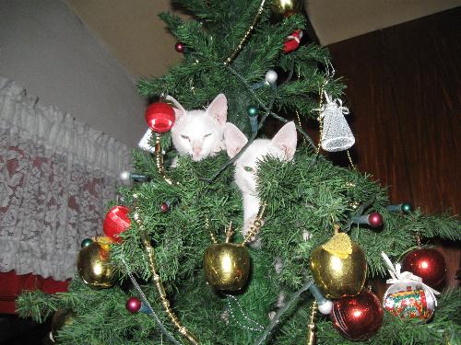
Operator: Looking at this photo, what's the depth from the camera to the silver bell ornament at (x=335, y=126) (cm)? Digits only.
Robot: 63.2
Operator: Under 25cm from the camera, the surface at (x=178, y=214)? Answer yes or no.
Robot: No.
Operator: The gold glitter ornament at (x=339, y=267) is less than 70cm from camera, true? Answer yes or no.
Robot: Yes.
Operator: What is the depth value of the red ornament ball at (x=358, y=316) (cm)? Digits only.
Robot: 45.1
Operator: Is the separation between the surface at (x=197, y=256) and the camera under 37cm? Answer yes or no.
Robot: No.
